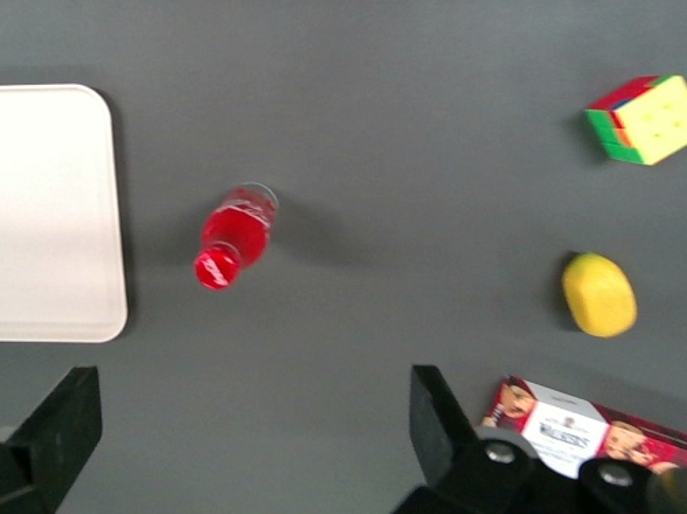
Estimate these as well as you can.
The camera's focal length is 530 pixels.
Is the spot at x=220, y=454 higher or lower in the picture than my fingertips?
lower
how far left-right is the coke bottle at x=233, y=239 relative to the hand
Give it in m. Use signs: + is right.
-0.03
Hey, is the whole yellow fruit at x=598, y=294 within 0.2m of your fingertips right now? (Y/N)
N
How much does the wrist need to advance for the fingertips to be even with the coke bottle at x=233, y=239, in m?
0.23
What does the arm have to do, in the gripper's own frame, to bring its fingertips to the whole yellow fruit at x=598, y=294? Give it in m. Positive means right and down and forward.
0.30, 0.08, 0.32
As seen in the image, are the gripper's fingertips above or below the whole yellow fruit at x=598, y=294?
below
